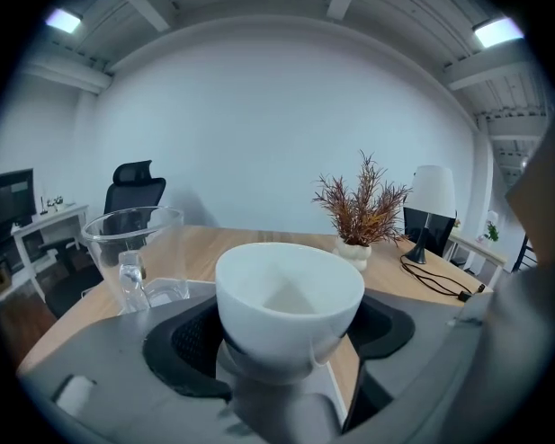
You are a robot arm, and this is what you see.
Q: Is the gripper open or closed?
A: The gripper is open.
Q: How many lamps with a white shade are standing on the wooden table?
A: Just one
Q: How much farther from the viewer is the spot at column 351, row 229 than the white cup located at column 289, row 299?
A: by 0.193m
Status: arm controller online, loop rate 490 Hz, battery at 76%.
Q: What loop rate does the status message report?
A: The reported loop rate is 490 Hz.
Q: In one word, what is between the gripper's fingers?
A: Bowl
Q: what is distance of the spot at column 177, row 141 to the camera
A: Depth: 0.864m.
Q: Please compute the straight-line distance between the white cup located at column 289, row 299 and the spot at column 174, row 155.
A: 1.330m or so.
